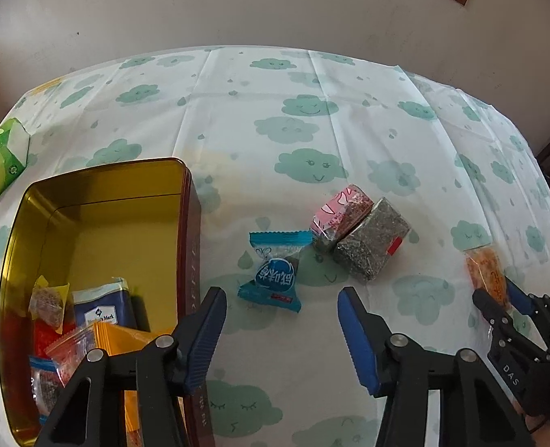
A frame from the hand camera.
**Question:** The blue packet at (275, 273) and the gold tin at (95, 212): which of them is farther from the lens?
**Answer:** The gold tin is farther.

**Question:** how far away is point (310, 46) from the camera in this shot
Answer in meters.
**Answer:** Maybe 0.858m.

**Question:** What's the distance from my viewpoint to point (98, 183) in meters?
**Answer:** I'd estimate 0.169m.

**Question:** Pick the farther one: point (239, 118) or point (370, 286).
**Answer:** The more distant is point (239, 118).

**Question:** Which one is more distant from the lens: point (207, 353) or point (273, 23)?
**Answer:** Point (273, 23) is further away.

**Question:** If I'm looking through this camera, how far away is point (199, 113) in meters?
**Answer:** 0.257m from the camera.

**Question:** Say how far the blue packet at (275, 273) is from point (370, 286). Answer in meters.
**Answer:** My estimate is 0.080m.

**Question:** How far do you reckon point (310, 46) is from the gold tin at (95, 212) in meters?
**Answer:** Around 1.046m.

